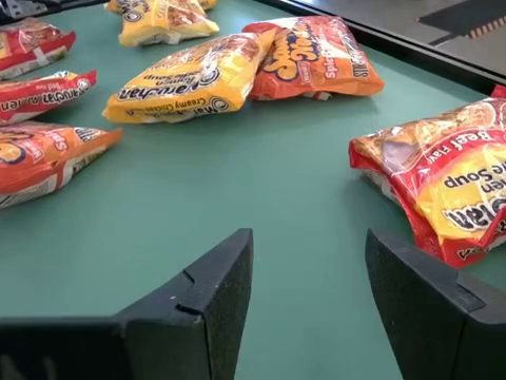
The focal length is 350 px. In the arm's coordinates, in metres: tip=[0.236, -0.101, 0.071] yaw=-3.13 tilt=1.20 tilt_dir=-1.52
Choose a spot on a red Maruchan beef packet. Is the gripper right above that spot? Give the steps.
Red Maruchan beef packet: at (491, 168)
Spot straight below the gripper: (324, 355)
Offset right in the picture ≈ 0.103 m
Offset up in the picture ≈ 0.087 m
Picture right, in the arm's axes = (cos(yaw), sin(yaw)) = (cos(-3.13), sin(-3.13)) = (-1.000, -0.012)
Picture up, in the arm's axes = (-sin(yaw), cos(yaw)) = (0.012, -1.000)
Move = offset right · picture right + offset up · picture up = 0.103 · (-1.000, -0.012) + 0.087 · (0.012, -1.000) = (-0.102, -0.088) m
New position = tip + move = (0.236, -0.101) + (-0.102, -0.088) = (0.134, -0.189) m
Distance to move = √((-0.102)² + (-0.088)²) = 0.135 m
Lined up (within 0.02 m)? 0.135 ≥ 0.02, so no
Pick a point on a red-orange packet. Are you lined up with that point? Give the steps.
Red-orange packet: at (315, 64)
Spot straight below the gripper: (324, 355)
Offset right in the picture ≈ 0.012 m, ignoring height (the point only appears left of the landing spot because of the viewpoint)
Offset up in the picture ≈ 0.238 m
Picture right, in the arm's axes = (cos(yaw), sin(yaw)) = (cos(-3.13), sin(-3.13)) = (-1.000, -0.012)
Picture up, in the arm's axes = (-sin(yaw), cos(yaw)) = (0.012, -1.000)
Move = offset right · picture right + offset up · picture up = 0.012 · (-1.000, -0.012) + 0.238 · (0.012, -1.000) = (-0.009, -0.238) m
New position = tip + move = (0.236, -0.101) + (-0.009, -0.238) = (0.227, -0.339) m
Distance to move = √((-0.009)² + (-0.238)²) = 0.238 m
Lined up (within 0.02 m)? 0.238 ≥ 0.02, so no
